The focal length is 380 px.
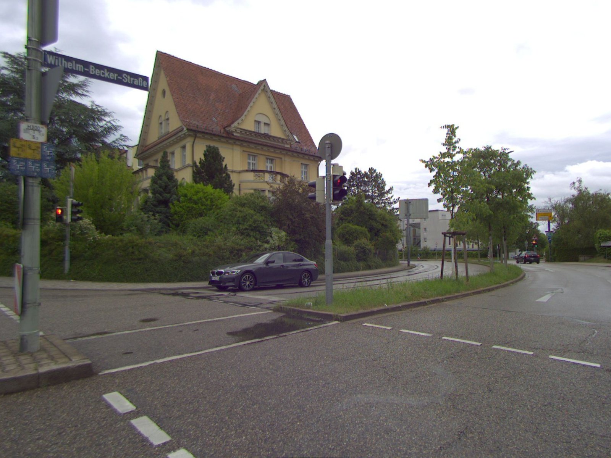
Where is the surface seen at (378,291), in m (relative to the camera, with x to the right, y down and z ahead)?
(1.63, 1.33, 8.37)

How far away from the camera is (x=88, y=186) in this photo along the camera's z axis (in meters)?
18.7

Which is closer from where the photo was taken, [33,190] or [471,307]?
[33,190]

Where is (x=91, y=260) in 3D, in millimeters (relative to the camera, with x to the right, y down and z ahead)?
(-8446, 1209, 15054)

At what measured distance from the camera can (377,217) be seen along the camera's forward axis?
39.6 m

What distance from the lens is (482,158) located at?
16327mm

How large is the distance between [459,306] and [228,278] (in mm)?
7758

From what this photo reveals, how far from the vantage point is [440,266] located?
42.4 ft

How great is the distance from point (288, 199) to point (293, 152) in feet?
47.7

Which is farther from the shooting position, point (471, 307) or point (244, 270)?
point (244, 270)

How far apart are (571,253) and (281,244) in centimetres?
4401

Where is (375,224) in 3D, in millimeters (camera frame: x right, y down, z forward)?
(7408, -397, 39517)

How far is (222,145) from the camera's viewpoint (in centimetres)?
3120

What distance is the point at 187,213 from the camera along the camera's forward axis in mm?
23121

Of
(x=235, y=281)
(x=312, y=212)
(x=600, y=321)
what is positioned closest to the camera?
(x=600, y=321)

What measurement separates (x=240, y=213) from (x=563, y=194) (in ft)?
147

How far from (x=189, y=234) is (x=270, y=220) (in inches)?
186

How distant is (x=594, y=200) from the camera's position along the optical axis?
46.4m

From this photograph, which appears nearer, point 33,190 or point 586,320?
point 33,190

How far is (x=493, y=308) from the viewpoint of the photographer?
25.7 feet

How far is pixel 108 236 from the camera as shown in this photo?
602 inches

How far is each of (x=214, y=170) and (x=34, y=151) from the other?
73.6ft

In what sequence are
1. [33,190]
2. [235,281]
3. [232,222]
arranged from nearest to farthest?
[33,190] < [235,281] < [232,222]
